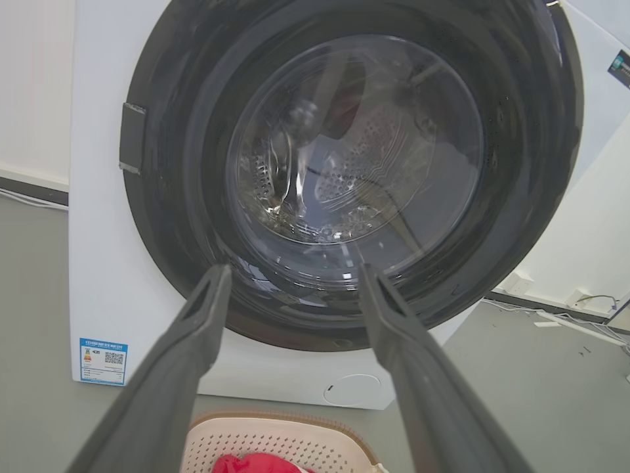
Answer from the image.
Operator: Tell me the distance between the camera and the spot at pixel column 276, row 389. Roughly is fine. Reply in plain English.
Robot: About 52 cm.
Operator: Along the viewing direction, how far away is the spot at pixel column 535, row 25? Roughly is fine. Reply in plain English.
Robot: That's 28 cm.
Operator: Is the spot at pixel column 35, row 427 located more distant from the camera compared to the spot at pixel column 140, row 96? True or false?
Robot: true
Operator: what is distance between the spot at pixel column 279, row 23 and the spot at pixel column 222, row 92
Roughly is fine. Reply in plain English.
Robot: Around 8 cm, point to point.
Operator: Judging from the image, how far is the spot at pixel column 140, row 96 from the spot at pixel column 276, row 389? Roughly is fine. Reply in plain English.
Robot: Looks like 46 cm.
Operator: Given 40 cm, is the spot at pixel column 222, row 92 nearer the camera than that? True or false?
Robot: true
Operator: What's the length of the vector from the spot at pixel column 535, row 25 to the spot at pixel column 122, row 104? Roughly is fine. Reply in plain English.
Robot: They're about 38 cm apart.
